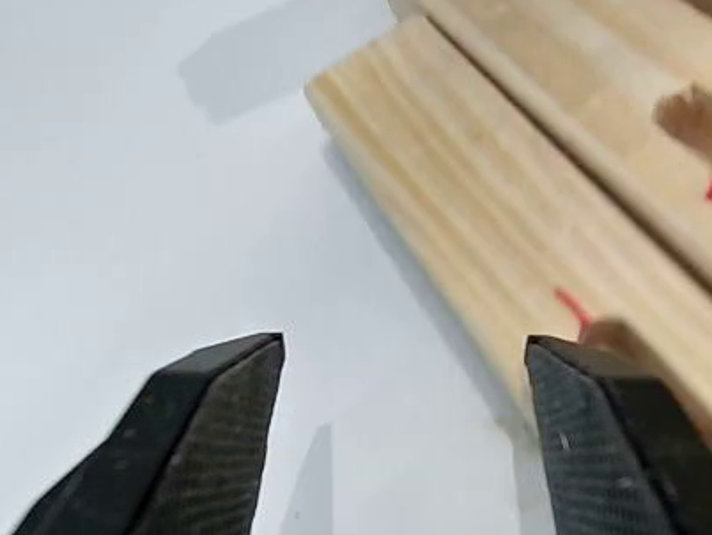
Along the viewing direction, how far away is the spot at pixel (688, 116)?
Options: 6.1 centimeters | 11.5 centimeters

11.5 centimeters

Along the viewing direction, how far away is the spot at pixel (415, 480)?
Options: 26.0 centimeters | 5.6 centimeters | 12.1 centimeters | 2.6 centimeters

12.1 centimeters

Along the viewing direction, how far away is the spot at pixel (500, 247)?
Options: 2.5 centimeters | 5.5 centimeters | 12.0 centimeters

12.0 centimeters

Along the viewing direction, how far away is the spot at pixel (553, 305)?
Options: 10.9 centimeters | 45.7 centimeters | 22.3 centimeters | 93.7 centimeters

10.9 centimeters

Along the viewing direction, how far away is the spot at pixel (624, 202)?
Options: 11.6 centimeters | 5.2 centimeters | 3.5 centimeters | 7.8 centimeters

11.6 centimeters

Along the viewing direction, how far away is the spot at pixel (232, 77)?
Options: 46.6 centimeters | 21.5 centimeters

21.5 centimeters

